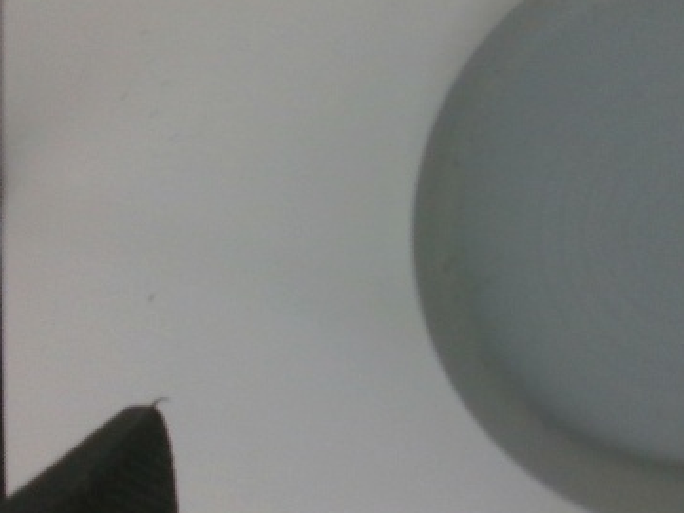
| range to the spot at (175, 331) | 29 centimetres. |
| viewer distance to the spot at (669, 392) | 27 centimetres. |
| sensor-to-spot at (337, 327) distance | 28 centimetres. |
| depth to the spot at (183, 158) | 28 centimetres. |
